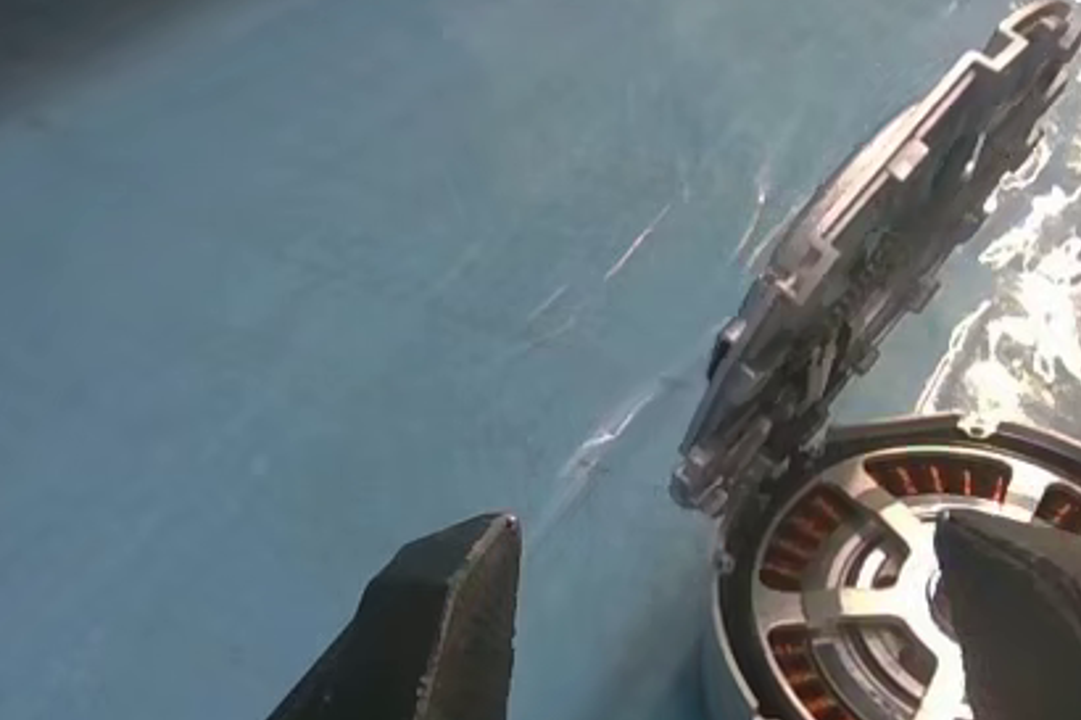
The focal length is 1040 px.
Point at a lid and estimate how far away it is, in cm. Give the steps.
Location: (855, 259)
Opposite edges: (673, 484), (1069, 7)
Apparent size = √((1069 − 673)² + (484 − 7)²) = 620 px
True size ≈ 9.0 cm
Distance from the camera = focal length × true size / apparent size = 1040 × 9.0 / 620 = 15.1 cm
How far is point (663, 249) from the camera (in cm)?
29.8
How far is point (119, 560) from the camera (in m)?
0.218
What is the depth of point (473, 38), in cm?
39.3
